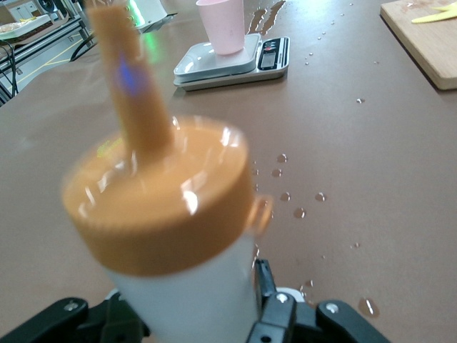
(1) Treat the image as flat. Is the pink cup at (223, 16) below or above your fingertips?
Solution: In the image, the pink cup at (223, 16) is above the fingertips.
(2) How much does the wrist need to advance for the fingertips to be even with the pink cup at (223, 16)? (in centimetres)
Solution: The axial distance from the jaws to the pink cup at (223, 16) is 30.0 centimetres.
